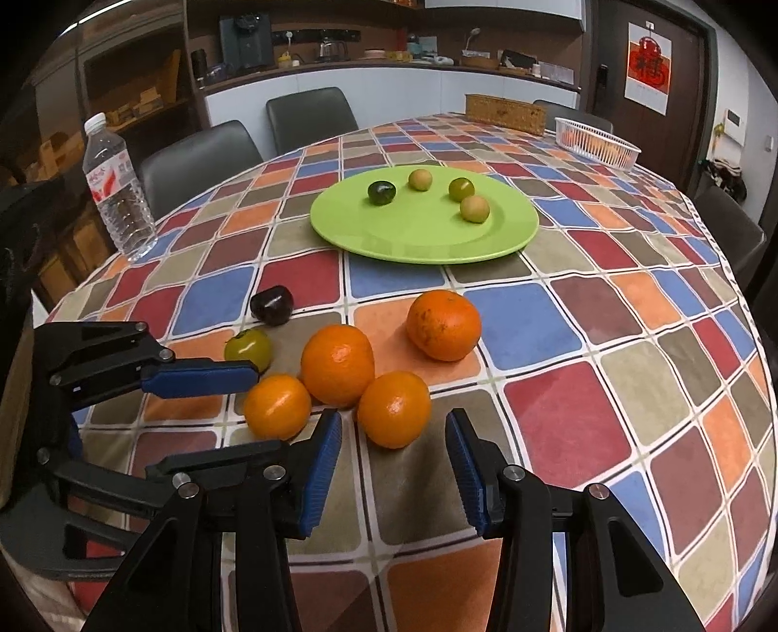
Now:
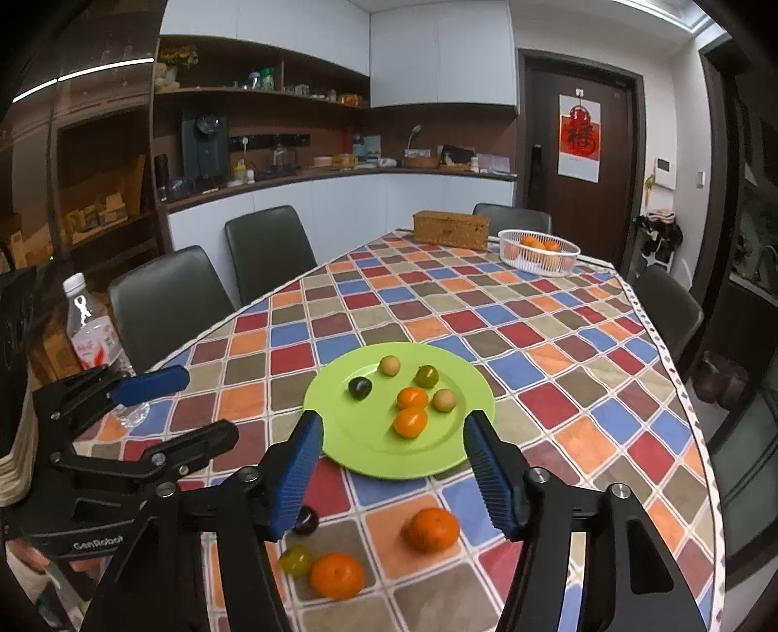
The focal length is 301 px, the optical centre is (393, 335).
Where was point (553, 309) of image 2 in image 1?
[609, 186]
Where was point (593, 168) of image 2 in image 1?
[661, 101]
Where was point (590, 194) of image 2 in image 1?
[656, 124]
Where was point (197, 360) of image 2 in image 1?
[217, 197]
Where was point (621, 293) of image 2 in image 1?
[682, 203]
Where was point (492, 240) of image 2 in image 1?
[548, 132]
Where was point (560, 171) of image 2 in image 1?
[627, 95]
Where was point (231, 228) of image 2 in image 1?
[273, 106]
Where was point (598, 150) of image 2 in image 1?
[667, 85]
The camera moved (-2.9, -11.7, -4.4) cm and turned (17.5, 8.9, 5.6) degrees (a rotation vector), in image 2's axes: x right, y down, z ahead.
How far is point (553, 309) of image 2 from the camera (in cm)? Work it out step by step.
In image 1: (609, 186)
Lens distortion: too large to triangulate
Depth ≈ 57.3 cm
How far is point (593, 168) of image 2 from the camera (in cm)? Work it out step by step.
In image 1: (661, 101)
Lens distortion: too large to triangulate
Depth ≈ 162.8 cm
